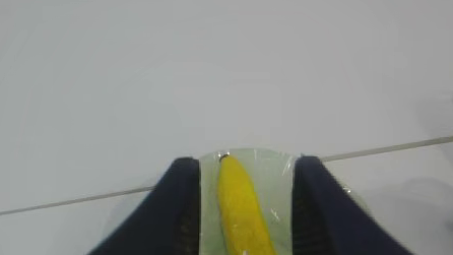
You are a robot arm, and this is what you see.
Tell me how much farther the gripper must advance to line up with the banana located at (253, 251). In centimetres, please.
24.4 centimetres more.
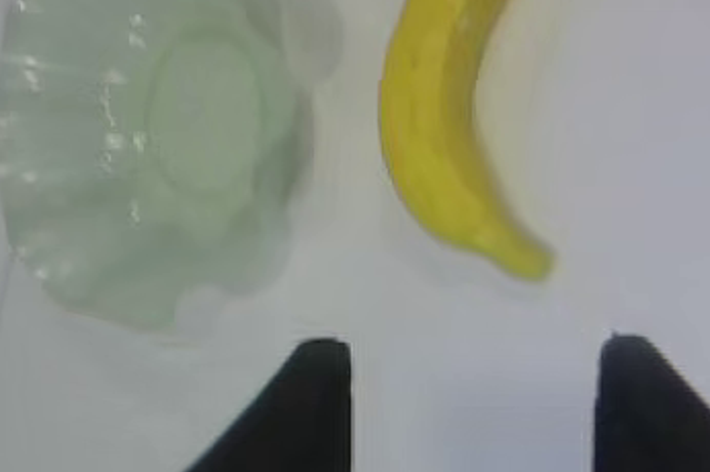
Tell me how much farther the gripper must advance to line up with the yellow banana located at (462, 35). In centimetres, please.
30.3 centimetres more.
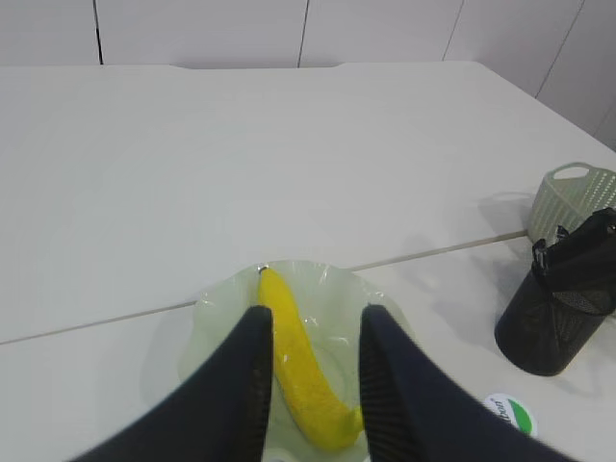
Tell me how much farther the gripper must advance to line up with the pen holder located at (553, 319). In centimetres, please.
29.5 centimetres more.
